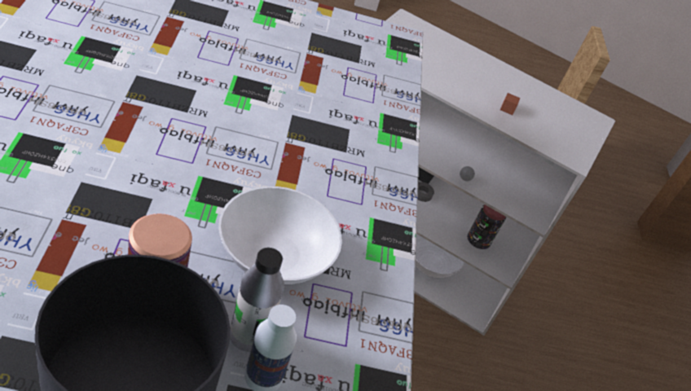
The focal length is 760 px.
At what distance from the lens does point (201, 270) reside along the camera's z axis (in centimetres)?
102.5

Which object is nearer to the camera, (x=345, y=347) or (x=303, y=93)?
(x=345, y=347)

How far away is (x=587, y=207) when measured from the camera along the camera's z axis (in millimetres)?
2783

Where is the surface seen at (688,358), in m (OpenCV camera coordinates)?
(1.070, 0.508, 2.375)

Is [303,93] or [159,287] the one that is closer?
[159,287]

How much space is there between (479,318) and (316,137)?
1182mm

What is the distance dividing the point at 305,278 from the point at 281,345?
15.3cm

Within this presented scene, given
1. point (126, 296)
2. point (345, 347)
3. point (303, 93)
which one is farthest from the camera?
point (303, 93)

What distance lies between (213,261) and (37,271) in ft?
0.736

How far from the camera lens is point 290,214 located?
111.1cm

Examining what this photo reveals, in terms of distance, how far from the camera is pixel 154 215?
928mm

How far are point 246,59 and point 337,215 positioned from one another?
15.62 inches

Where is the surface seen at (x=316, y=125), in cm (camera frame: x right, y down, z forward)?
(-5.0, -11.9, 130.1)

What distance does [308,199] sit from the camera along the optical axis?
3.618ft

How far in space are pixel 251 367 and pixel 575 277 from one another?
6.008 feet

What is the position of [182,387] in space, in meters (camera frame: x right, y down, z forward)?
(-0.192, 0.226, 0.893)

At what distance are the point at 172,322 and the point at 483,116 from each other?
3.683ft

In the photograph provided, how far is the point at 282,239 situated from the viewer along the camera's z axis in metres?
1.095

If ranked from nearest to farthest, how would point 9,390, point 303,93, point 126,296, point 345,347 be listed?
1. point 9,390
2. point 126,296
3. point 345,347
4. point 303,93

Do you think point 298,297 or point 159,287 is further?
point 298,297

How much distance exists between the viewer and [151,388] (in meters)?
0.883

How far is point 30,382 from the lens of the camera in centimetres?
85.7

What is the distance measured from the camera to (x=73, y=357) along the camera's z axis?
2.910 feet
